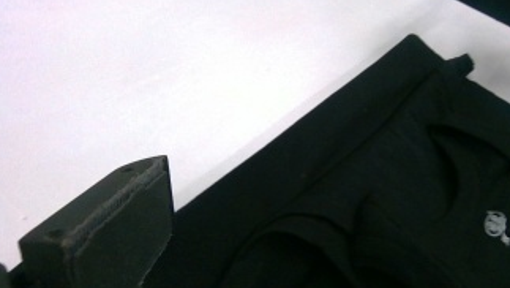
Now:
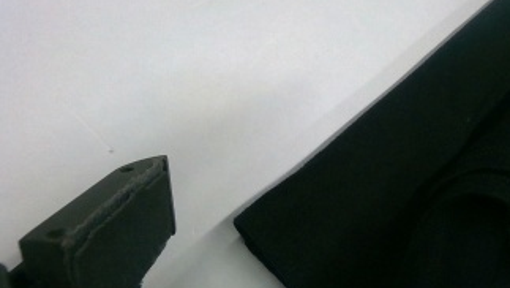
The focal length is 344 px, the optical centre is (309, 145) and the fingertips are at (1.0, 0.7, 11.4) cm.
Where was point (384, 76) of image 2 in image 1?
[251, 145]
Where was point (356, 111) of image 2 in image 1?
[221, 174]
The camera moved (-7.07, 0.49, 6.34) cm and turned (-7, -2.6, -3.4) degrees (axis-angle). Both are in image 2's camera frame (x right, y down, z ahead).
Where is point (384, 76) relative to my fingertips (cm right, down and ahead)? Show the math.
Same point in image 1: (251, 145)
Lens distortion: small
With the camera's turn undone = (251, 145) rotated by (7, 2.6, 3.4) degrees = (268, 100)
Shift in x = 268 − 384 = -116 px
Pixels from centre = 268 − 309 = -41 px
Depth = (focal length × move right − pixels from centre × move ahead) / shift = (344 × (-7.07) − (-41) × 6.34) / (-116) = (-2432.08 − (-259.94)) / (-116) = -2172.14 / (-116) = 18.7 cm
Right of the camera = (x − centre x) × depth / focal length = (384 − 309) × 18.7 / 344 = 4.1 cm
Down from the camera = (y − centre y) × depth / focal length = (76 − 145) × 18.7 / 344 = -3.8 cm
Offset = (right, down, depth) − fingertips = (4.1, -3.8, 18.7) − (1.0, 0.7, 11.4) = (3.1, -4.5, 7.3) cm
If I closed now, would that point be between the fingertips? no
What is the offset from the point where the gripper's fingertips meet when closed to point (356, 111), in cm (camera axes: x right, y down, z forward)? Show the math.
Same point in image 1: (221, 174)
Lens distortion: small
With the camera's turn undone = (221, 174) rotated by (7, 2.6, 3.4) degrees = (237, 127)
Shift in x = 237 − 356 = -119 px
Pixels from centre = 237 − 309 = -72 px
Depth = (focal length × move right − pixels from centre × move ahead) / shift = (344 × (-7.07) − (-72) × 6.34) / (-119) = (-2432.08 − (-456.48)) / (-119) = -1975.6 / (-119) = 16.6 cm
Right of the camera = (x − centre x) × depth / focal length = (356 − 309) × 16.6 / 344 = 2.3 cm
Down from the camera = (y − centre y) × depth / focal length = (111 − 145) × 16.6 / 344 = -1.6 cm
Offset = (right, down, depth) − fingertips = (2.3, -1.6, 16.6) − (1.0, 0.7, 11.4) = (1.3, -2.3, 5.2) cm
If I closed now, would that point be between the fingertips? no
